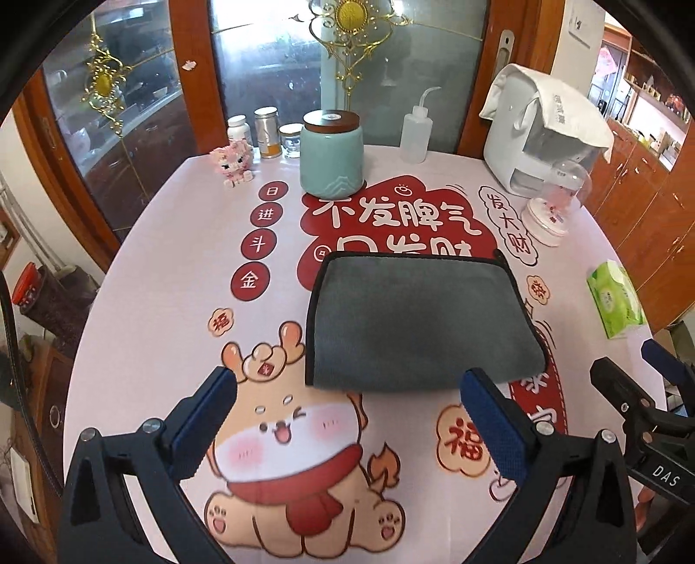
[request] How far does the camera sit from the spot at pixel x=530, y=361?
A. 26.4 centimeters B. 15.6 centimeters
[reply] A
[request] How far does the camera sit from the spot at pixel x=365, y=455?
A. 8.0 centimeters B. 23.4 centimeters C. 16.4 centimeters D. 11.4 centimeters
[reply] B
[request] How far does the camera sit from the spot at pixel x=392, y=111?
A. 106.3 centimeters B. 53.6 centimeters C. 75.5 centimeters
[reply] B
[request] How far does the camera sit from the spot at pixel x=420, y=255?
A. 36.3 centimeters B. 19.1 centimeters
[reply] A
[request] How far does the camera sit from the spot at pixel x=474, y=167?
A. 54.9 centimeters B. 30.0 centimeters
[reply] A
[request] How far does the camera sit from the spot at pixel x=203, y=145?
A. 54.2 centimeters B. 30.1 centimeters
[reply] A
